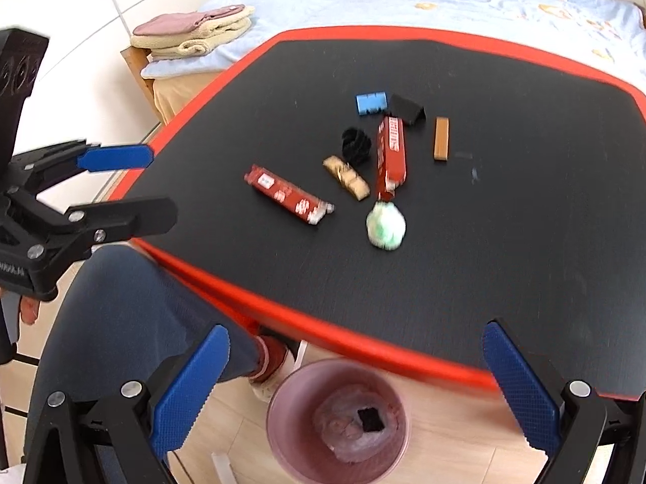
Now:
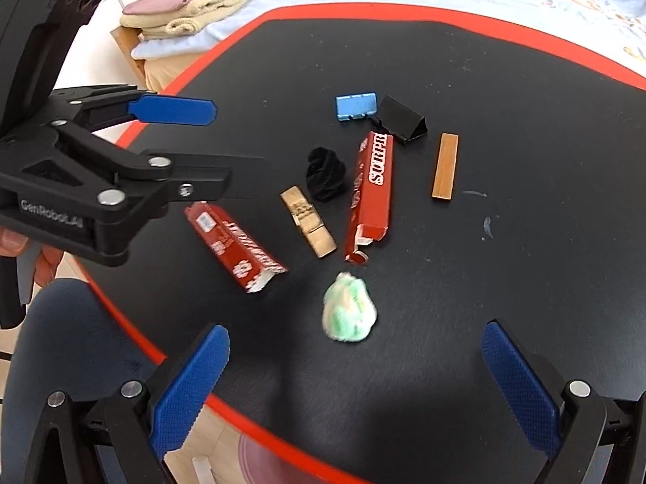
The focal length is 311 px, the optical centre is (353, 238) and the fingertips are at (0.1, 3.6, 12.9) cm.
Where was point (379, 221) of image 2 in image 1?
[400, 170]
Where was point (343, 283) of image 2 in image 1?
[381, 207]
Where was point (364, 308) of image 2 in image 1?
[398, 221]
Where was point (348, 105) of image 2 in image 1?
[365, 102]
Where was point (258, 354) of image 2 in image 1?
[319, 266]
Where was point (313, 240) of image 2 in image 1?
[353, 187]
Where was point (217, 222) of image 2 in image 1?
[276, 180]
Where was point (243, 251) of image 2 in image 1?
[301, 195]
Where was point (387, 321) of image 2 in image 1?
[411, 241]
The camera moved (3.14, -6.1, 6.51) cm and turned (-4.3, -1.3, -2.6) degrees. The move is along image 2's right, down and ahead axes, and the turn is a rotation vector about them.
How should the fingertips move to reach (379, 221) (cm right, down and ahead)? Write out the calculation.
Same point in image 1: (400, 170)
Lens distortion: small
Corrected for the turn = (400, 170) rotated by (4.3, 1.3, 2.6) degrees = (412, 147)
Disparity in y = 147 - 221 = -74 px
Pixels from centre = 147 - 238 = -91 px
Depth = (focal length · move down - pixels from centre · move ahead) / disparity = (311 · (-6.1) - (-91) · 6.51) / (-74) = (-1897.1 - (-592.41)) / (-74) = -1304.69 / (-74) = 17.6 cm
Right of the camera = (x - centre x) · depth / focal length = (379 - 353) · 17.6 / 311 = 1.5 cm
Down from the camera = (y - centre y) · depth / focal length = (221 - 238) · 17.6 / 311 = -1.0 cm
Offset = (right, down, depth) - fingertips = (1.5, -1.0, 17.6) - (0.1, 3.6, 12.9) = (1.4, -4.6, 4.7) cm
Between the fingers? no
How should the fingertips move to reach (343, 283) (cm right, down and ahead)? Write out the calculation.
Same point in image 1: (381, 207)
Lens distortion: small
Corrected for the turn = (381, 207) rotated by (4.3, 1.3, 2.6) degrees = (390, 185)
Disparity in y = 185 - 283 = -98 px
Pixels from centre = 185 - 238 = -53 px
Depth = (focal length · move down - pixels from centre · move ahead) / disparity = (311 · (-6.1) - (-53) · 6.51) / (-98) = (-1897.1 - (-345.03)) / (-98) = -1552.07 / (-98) = 15.8 cm
Right of the camera = (x - centre x) · depth / focal length = (343 - 353) · 15.8 / 311 = -0.5 cm
Down from the camera = (y - centre y) · depth / focal length = (283 - 238) · 15.8 / 311 = 2.3 cm
Offset = (right, down, depth) - fingertips = (-0.5, 2.3, 15.8) - (0.1, 3.6, 12.9) = (-0.6, -1.3, 2.9) cm
Between the fingers? no
